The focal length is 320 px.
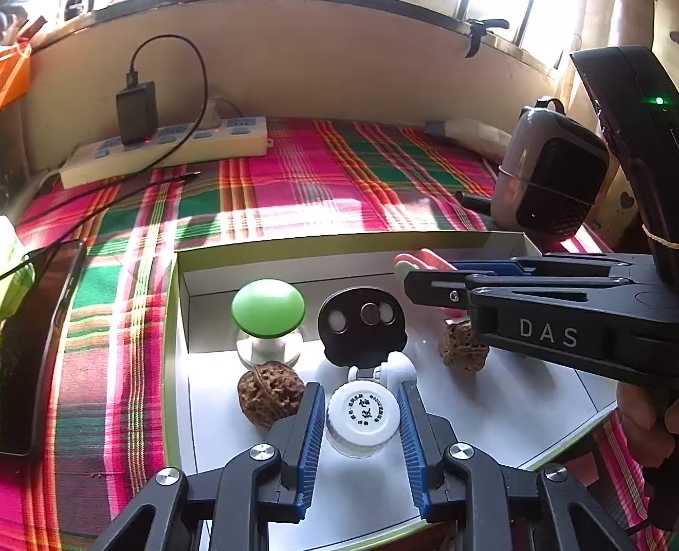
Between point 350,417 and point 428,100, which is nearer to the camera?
point 350,417

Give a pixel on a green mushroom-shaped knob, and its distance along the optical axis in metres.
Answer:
(267, 308), 0.136 metres

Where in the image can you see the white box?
[488,413]

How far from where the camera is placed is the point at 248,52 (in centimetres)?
34.1

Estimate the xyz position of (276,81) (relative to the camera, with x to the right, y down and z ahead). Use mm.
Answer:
(-92, -278, 384)

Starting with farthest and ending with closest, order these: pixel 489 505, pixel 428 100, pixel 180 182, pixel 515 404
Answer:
pixel 428 100 > pixel 180 182 > pixel 515 404 > pixel 489 505

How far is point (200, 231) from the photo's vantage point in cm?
21.6

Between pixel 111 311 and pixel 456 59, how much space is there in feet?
1.838

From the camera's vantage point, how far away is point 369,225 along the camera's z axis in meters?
0.248

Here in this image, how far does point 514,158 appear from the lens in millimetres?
240

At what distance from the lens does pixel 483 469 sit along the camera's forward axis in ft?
0.204

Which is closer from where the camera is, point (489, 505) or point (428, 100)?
point (489, 505)

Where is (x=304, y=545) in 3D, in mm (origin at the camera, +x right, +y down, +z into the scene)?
(-16, 104, 90)

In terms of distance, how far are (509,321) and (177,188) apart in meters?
0.284

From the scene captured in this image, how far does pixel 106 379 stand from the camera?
0.421 feet

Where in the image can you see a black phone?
[25,346]

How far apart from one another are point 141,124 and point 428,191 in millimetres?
324

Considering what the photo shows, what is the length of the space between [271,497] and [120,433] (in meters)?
0.103

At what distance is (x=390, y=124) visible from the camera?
1.570ft

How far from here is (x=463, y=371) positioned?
0.527 ft

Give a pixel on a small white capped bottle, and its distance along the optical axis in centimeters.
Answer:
(362,417), 10.2 centimeters
